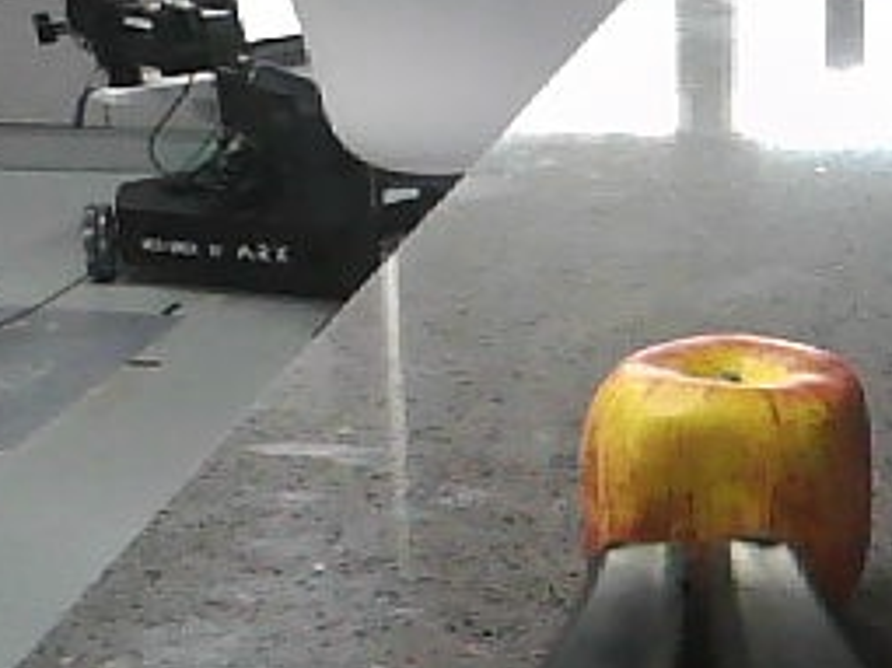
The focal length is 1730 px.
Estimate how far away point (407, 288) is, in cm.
64.2
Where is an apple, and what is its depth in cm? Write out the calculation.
Pixel: (732, 459)
Edges: (582, 426), (873, 484)
Apparent span = √((873 − 582)² + (484 − 426)²) = 297 px
Actual span ≈ 6.5 cm
Depth = focal length × actual span / apparent span = 1730 × 6.5 / 297 = 37.9 cm
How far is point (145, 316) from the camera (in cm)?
327.0
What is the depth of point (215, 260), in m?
3.411
